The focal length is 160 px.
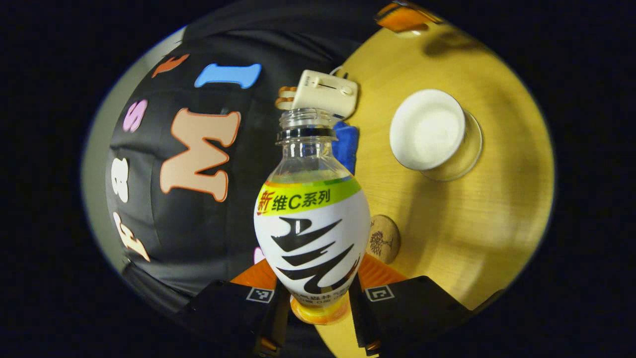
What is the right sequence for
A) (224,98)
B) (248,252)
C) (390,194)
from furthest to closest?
(248,252), (224,98), (390,194)

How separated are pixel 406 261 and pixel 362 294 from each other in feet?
0.583

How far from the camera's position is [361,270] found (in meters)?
0.094

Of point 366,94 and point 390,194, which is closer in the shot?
point 390,194

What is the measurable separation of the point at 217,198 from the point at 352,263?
2.268 feet

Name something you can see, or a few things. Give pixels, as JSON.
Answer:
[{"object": "water bottle", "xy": [312, 219]}]

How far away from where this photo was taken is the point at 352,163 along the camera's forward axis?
403mm

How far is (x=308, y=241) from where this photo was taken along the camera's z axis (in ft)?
0.228

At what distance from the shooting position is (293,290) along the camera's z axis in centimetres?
8.0

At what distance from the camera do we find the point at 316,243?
0.070 metres

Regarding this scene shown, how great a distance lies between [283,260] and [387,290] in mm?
64

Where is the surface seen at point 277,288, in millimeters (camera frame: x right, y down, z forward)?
(-26, 77, 76)

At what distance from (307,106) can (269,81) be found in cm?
34.7

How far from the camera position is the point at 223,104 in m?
0.535

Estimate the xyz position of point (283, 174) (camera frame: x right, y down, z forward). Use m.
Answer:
(-0.020, -0.004, 0.086)

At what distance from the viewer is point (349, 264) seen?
0.078 meters

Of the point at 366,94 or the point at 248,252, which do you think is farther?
the point at 248,252

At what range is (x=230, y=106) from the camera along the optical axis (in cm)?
55.0
